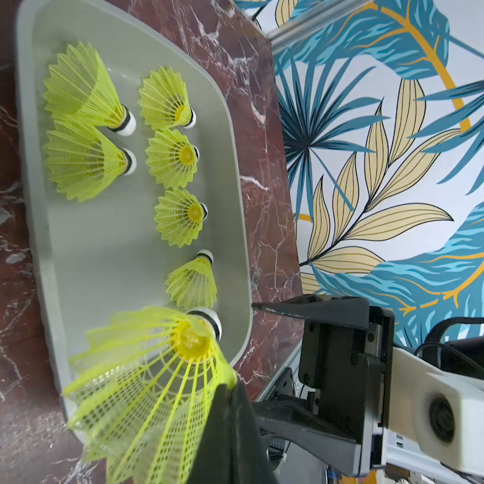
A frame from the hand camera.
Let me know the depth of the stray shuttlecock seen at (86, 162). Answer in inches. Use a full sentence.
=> Looking through the camera, the stray shuttlecock seen at (86, 162) is about 9.5 in away.
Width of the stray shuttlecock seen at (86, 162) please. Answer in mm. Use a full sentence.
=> In reality, the stray shuttlecock seen at (86, 162) is 63 mm wide.
